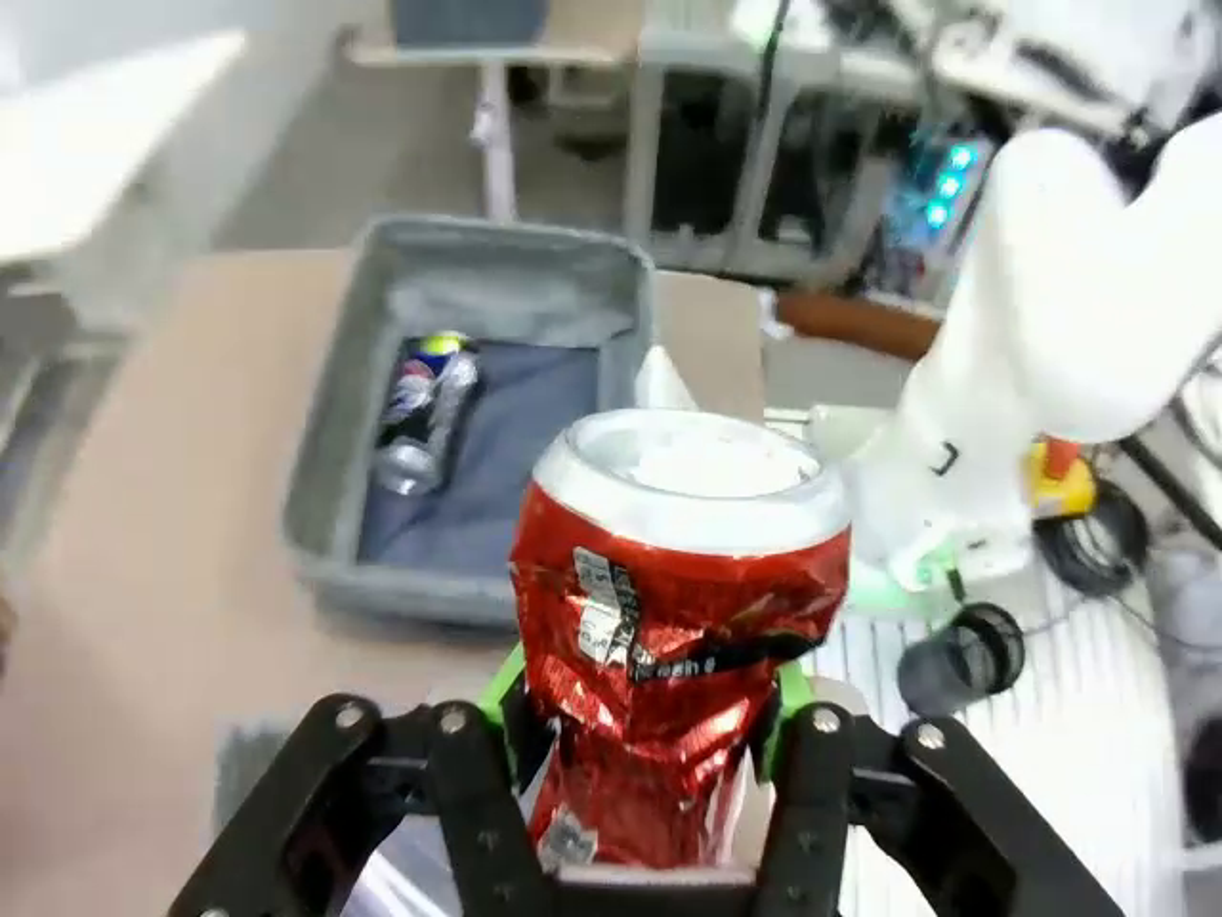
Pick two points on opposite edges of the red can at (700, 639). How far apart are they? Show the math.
Real size ≈ 5.1 cm
Endpoints: (522, 639), (820, 639)
Size in the image = 820 - 522 = 298 px
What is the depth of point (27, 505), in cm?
139.9
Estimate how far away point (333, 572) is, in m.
0.346
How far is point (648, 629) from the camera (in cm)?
10.4
